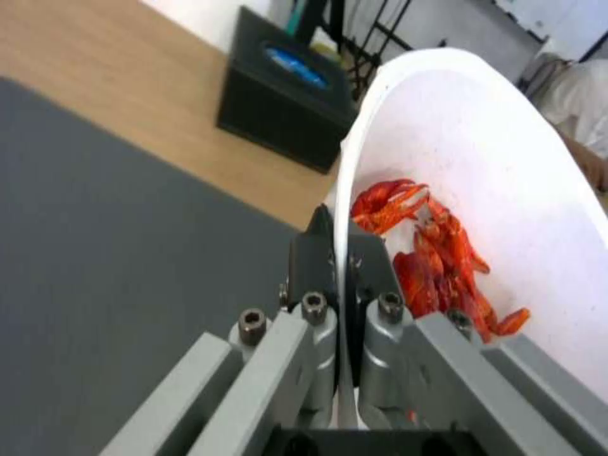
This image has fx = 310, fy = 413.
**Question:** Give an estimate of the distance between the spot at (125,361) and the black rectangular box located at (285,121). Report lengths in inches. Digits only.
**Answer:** 12.9

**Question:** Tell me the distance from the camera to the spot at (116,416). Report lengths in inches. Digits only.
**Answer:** 10.7

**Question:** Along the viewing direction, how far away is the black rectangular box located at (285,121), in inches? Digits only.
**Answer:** 19.2

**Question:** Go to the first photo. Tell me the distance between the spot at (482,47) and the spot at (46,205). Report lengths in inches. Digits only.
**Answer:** 134.6

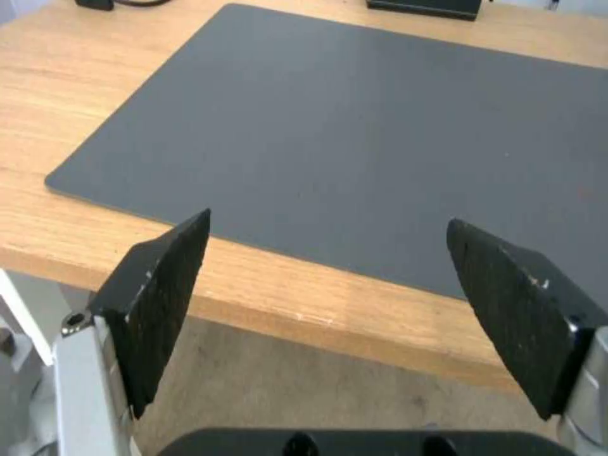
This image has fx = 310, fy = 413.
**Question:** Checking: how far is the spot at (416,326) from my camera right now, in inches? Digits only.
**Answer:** 7.7

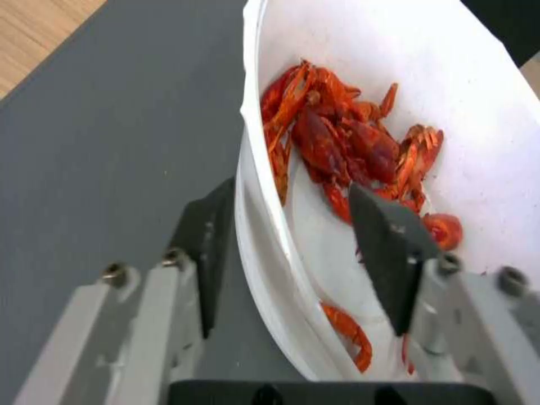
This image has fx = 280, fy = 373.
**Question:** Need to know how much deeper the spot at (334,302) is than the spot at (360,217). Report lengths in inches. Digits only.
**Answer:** 3.1

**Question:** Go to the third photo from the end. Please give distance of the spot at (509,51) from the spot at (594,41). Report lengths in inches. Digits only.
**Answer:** 25.5

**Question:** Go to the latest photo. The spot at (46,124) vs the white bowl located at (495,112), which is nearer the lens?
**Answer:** spot at (46,124)

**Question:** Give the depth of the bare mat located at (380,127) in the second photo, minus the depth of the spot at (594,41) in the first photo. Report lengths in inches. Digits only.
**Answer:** -92.1

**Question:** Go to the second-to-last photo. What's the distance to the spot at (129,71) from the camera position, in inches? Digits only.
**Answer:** 13.9

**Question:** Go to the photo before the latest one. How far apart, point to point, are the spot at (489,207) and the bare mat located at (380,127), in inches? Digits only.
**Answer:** 4.7

